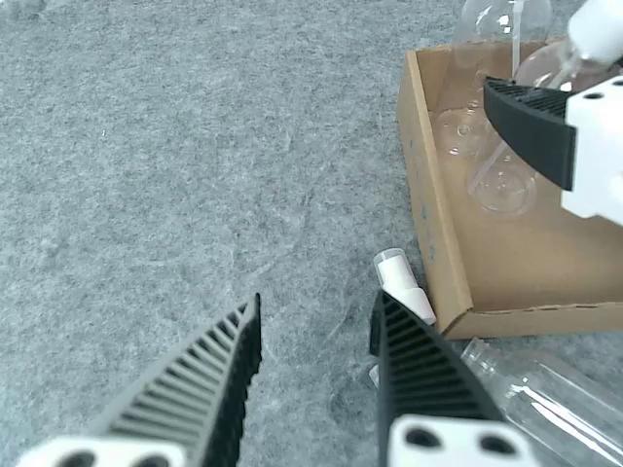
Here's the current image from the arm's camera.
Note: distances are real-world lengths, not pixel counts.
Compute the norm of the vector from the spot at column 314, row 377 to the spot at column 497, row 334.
9.2 cm

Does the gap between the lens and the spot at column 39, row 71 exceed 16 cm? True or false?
true

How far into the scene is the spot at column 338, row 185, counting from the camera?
27.2 cm

